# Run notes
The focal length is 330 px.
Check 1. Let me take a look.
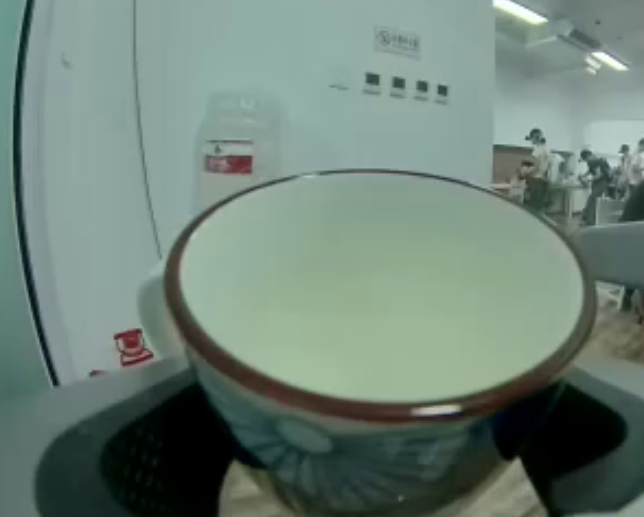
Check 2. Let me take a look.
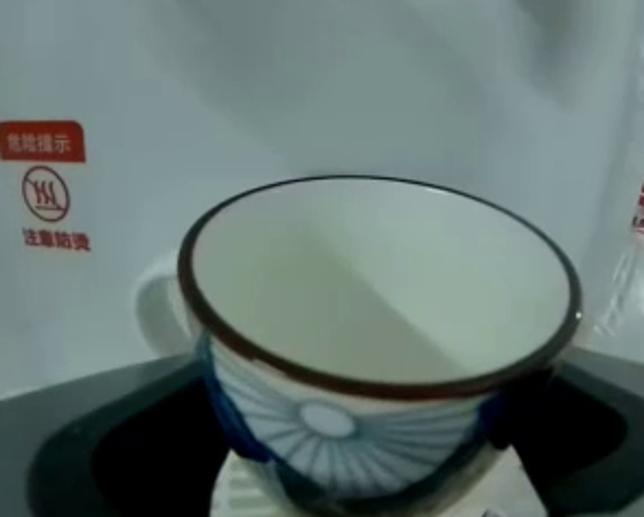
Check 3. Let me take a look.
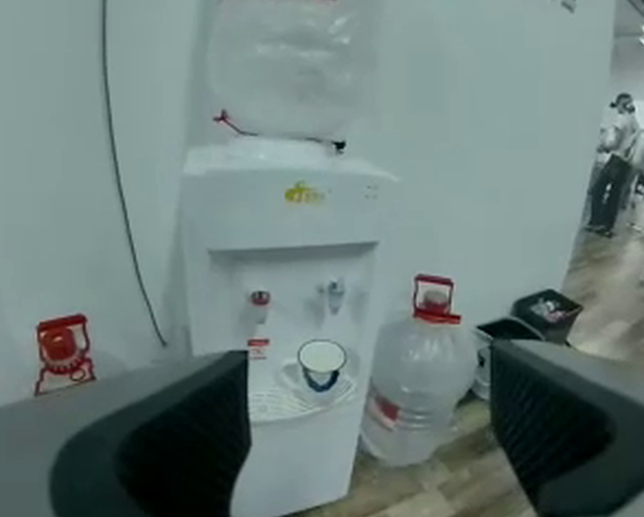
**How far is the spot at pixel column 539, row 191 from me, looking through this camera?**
0.99 meters

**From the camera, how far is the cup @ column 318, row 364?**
0.53 meters

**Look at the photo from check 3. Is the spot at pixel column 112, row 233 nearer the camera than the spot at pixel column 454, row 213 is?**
Yes

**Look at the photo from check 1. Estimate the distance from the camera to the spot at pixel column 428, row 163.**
1.46 meters

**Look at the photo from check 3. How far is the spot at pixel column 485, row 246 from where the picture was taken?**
0.98 meters

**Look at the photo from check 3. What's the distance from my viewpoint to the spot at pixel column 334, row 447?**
0.66 meters

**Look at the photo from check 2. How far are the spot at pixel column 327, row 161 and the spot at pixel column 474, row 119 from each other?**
0.05 meters

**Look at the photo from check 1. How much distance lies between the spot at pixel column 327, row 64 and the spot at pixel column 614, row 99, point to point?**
6.33 meters

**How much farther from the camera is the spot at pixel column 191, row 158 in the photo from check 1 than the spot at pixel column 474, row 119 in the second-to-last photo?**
1.00 meters

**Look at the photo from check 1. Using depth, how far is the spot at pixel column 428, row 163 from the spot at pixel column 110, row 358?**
1.55 meters

